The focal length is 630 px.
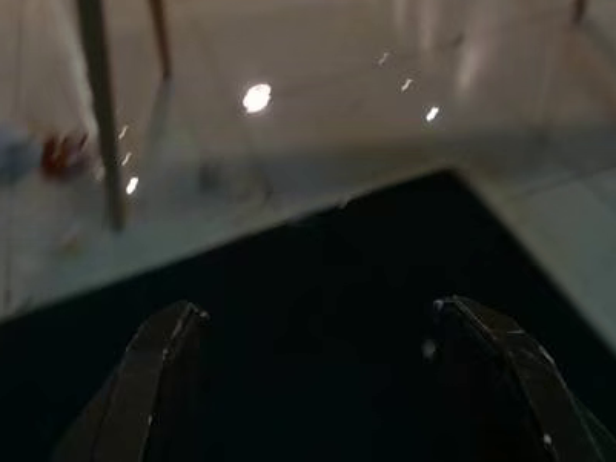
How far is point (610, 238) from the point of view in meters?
1.11

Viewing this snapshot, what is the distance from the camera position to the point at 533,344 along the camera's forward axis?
0.287 ft

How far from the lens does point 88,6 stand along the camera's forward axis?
1012 millimetres

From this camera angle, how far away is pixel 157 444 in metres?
0.08

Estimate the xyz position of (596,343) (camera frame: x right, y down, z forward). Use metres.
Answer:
(0.433, 0.168, 0.963)

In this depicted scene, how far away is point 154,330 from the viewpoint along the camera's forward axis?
0.10 m

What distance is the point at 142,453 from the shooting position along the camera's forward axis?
0.07 m

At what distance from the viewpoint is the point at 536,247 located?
3.673 feet

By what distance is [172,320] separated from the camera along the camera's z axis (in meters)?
0.10

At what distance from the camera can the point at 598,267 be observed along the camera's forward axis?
42.27 inches

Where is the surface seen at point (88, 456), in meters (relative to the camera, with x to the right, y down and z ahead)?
(-0.025, 0.026, 0.071)
